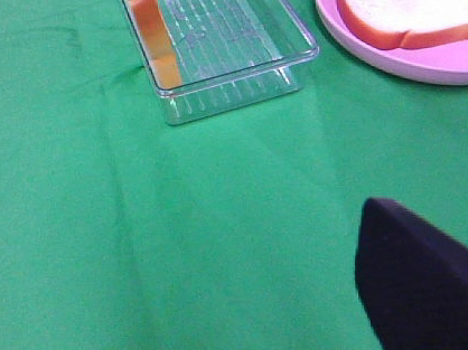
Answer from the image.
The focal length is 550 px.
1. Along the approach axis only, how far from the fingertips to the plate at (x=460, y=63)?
34 cm
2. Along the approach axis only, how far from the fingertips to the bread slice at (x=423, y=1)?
39 cm
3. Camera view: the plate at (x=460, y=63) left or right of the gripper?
Right
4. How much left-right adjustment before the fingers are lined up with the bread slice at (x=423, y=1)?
Right by 23 cm
